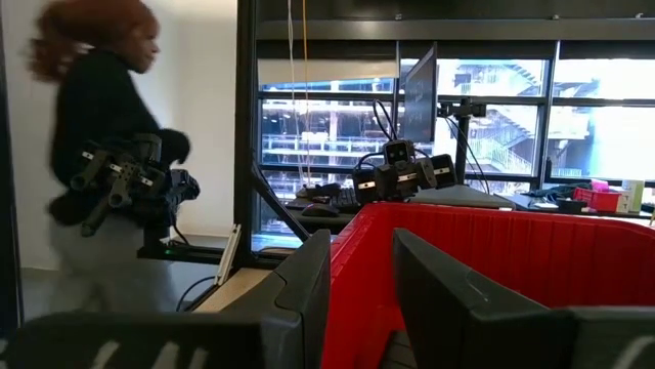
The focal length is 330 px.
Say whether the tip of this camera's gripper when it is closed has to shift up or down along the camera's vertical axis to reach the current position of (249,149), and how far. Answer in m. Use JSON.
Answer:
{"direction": "up", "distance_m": 0.105}

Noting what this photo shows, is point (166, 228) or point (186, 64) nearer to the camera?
point (166, 228)

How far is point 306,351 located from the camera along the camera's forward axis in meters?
0.063

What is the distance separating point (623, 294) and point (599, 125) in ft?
12.405

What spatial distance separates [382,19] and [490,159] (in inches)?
71.80

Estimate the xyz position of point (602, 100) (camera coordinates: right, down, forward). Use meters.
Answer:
(2.705, -0.851, 3.295)

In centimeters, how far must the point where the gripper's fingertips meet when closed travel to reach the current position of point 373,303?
41.6

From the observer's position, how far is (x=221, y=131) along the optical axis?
3.469 meters

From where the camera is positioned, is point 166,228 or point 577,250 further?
point 166,228

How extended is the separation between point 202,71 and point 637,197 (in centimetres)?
381.4

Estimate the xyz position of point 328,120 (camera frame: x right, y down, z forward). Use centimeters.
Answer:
(-5.0, -70.5, 359.1)

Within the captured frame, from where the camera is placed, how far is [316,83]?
3.533m

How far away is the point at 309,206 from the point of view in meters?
1.176

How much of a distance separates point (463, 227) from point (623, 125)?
3.985 m

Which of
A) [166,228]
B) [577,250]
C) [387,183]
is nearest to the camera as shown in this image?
[577,250]

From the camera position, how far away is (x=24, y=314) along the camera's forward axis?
210.1cm

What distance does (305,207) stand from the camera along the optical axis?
117.3cm

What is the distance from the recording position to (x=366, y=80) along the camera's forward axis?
3.464 metres

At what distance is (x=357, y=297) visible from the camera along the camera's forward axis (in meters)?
0.387

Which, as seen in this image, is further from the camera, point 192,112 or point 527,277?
point 192,112

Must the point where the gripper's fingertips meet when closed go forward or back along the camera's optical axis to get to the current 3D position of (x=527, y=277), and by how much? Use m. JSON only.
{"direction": "forward", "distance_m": 0.357}

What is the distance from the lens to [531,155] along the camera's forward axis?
11.341 ft

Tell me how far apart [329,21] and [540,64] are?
2181 millimetres

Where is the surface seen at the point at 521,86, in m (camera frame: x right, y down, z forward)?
(1.933, -1.014, 3.372)

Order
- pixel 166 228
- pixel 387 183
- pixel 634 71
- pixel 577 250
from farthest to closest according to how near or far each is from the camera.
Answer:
pixel 634 71 → pixel 166 228 → pixel 387 183 → pixel 577 250

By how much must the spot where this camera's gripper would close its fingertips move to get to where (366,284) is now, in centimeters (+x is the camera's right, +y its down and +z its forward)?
(3.5, 11.2, 32.9)

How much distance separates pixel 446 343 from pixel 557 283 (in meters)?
0.501
